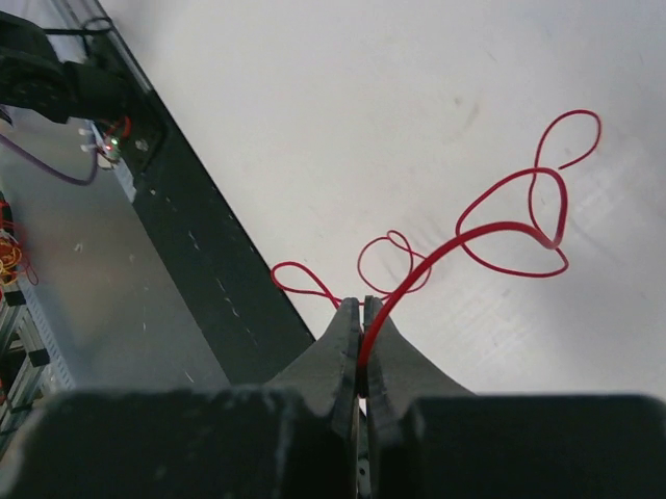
> What's the depth of point [50, 131] in this frame?
Around 70.9 cm.
> If I'm looking through this camera, how far away is point [624, 222]?
Around 25.9 cm.
> Point [556, 246] from point [624, 222], distance?
Around 4.2 cm.
